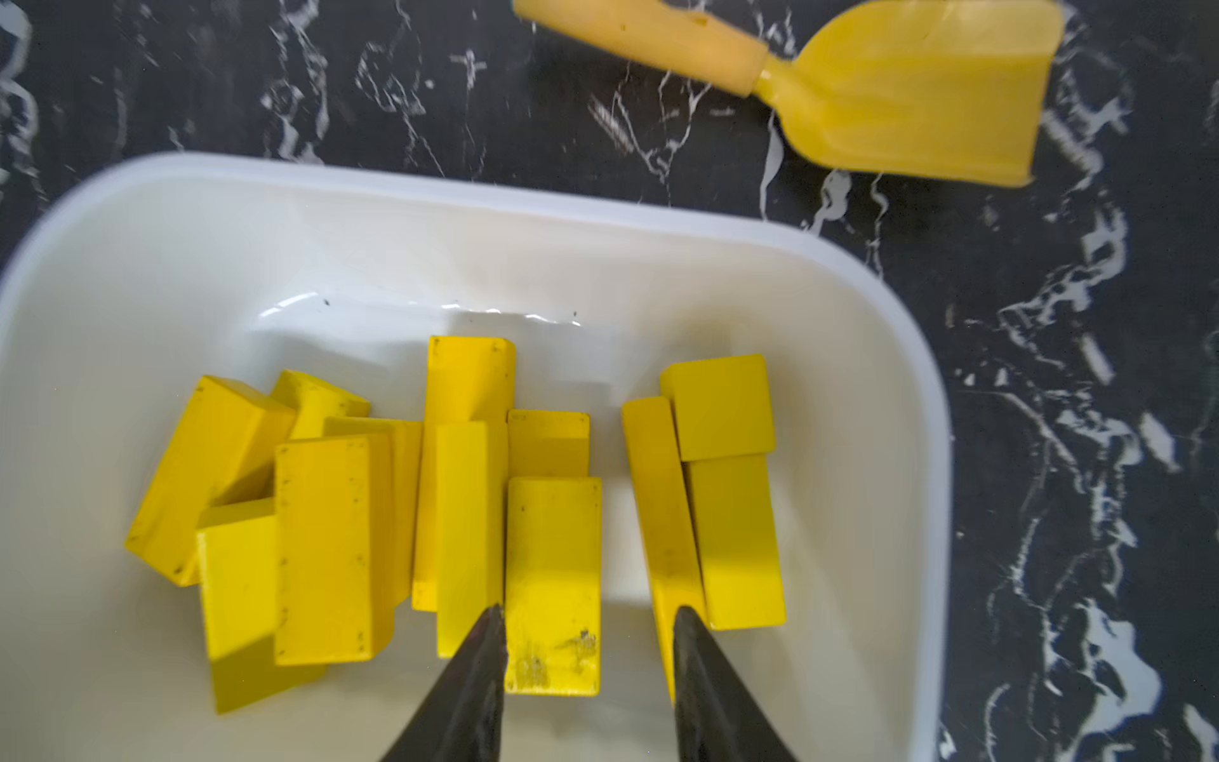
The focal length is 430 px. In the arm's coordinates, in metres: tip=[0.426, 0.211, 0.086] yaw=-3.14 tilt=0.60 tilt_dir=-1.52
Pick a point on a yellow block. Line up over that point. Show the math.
Yellow block: pixel (235, 424)
Going straight down, the gripper lands at: (597, 583)
Offset right in the image ≈ -0.121 m
Offset up in the image ≈ 0.043 m
Image right, in the arm's axes = (cos(yaw), sin(yaw)) = (cos(-3.14), sin(-3.14)) = (-1.000, -0.002)
Image up, in the arm's axes = (-sin(yaw), cos(yaw)) = (0.002, -1.000)
Move = offset right * image right + offset up * image up = -0.121 * (-1.000, -0.002) + 0.043 * (0.002, -1.000) = (0.121, -0.043) m
New position = tip + move = (0.426, 0.211) + (0.121, -0.043) = (0.547, 0.168) m
Length of the move = sqrt(0.121^2 + (-0.043)^2) = 0.128 m
Lined up before moving (within 0.02 m)? 0.128 >= 0.02, so no
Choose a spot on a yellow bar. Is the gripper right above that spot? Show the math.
Yellow bar: pixel (332, 474)
Going straight down, the gripper lands at: (597, 583)
Offset right in the image ≈ -0.076 m
Offset up in the image ≈ 0.029 m
Image right, in the arm's axes = (cos(yaw), sin(yaw)) = (cos(-3.14), sin(-3.14)) = (-1.000, -0.002)
Image up, in the arm's axes = (-sin(yaw), cos(yaw)) = (0.002, -1.000)
Move = offset right * image right + offset up * image up = -0.076 * (-1.000, -0.002) + 0.029 * (0.002, -1.000) = (0.076, -0.029) m
New position = tip + move = (0.426, 0.211) + (0.076, -0.029) = (0.502, 0.182) m
Length of the move = sqrt(0.076^2 + (-0.029)^2) = 0.081 m
Lined up (within 0.02 m)? 0.081 >= 0.02, so no
